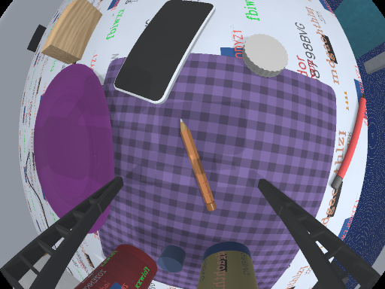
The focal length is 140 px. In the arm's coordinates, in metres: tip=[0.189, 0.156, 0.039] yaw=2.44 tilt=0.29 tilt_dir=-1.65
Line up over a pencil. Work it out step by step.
Pencil: at (197, 167)
Where the gripper would land: (196, 174)
Error right in the image ~ 0.000 m
Error up in the image ~ 0.006 m
Image right, in the arm's axes = (cos(yaw), sin(yaw)) = (cos(2.44), sin(2.44)) = (-0.764, 0.645)
Image up, in the arm's axes = (-sin(yaw), cos(yaw)) = (-0.645, -0.764)
Move = error right * image right + error up * image up = 0.000 * (-0.764, 0.645) + 0.006 * (-0.645, -0.764) = (-0.004, -0.005) m
New position = tip + move = (0.189, 0.156) + (-0.004, -0.005) = (0.185, 0.151) m
Distance to move = sqrt((-0.004)**2 + (-0.005)**2) = 0.006 m
Lined up already (within 0.02 m)? 0.006 < 0.02, so yes
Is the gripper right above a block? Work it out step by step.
Block: at (78, 37)
Where the gripper would land: (196, 174)
Error right in the image ~ -0.190 m
Error up in the image ~ 0.193 m
Image right, in the arm's axes = (cos(yaw), sin(yaw)) = (cos(2.44), sin(2.44)) = (-0.764, 0.645)
Image up, in the arm's axes = (-sin(yaw), cos(yaw)) = (-0.645, -0.764)
Move = error right * image right + error up * image up = -0.190 * (-0.764, 0.645) + 0.193 * (-0.645, -0.764) = (0.021, -0.270) m
New position = tip + move = (0.189, 0.156) + (0.021, -0.270) = (0.210, -0.114) m
Distance to move = sqrt(0.021**2 + (-0.270)**2) = 0.271 m
Lined up (within 0.02 m)? 0.271 >= 0.02, so no
